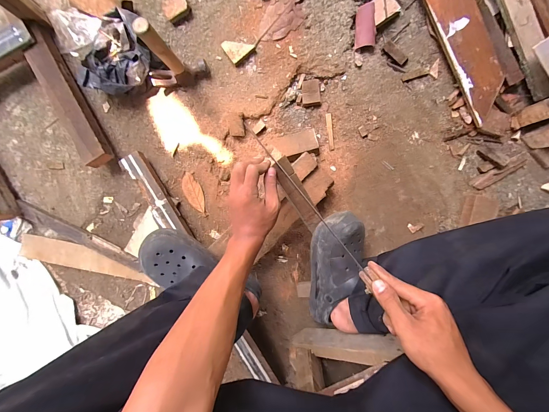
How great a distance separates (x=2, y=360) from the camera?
685mm

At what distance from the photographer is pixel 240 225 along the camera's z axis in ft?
1.31

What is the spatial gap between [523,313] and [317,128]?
1.660 feet

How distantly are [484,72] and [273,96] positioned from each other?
1.502 feet

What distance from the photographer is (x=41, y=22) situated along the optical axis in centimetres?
61.3

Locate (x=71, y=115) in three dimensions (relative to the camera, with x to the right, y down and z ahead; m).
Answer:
(-0.465, -0.209, 0.595)

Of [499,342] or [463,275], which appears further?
[463,275]

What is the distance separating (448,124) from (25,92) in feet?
3.44

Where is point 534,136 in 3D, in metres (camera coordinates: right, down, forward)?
(0.576, -0.155, 0.574)

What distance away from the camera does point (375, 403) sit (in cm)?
31.6

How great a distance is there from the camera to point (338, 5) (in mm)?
605

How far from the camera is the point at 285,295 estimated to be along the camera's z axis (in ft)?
2.26

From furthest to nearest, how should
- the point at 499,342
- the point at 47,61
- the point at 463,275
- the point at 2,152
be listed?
the point at 2,152 > the point at 47,61 > the point at 463,275 > the point at 499,342

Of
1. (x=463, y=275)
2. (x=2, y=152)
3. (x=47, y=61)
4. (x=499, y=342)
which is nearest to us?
(x=499, y=342)

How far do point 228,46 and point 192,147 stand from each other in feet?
0.81

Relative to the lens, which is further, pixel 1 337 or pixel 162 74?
pixel 1 337

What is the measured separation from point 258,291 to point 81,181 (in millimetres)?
536

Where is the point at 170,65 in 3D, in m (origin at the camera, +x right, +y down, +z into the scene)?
(-0.216, -0.293, 0.540)

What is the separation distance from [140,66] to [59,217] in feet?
1.44

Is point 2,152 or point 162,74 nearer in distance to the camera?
point 162,74

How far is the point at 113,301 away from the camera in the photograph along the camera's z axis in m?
0.70

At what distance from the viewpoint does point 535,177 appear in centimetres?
61.1

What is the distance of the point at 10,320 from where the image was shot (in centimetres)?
69.9
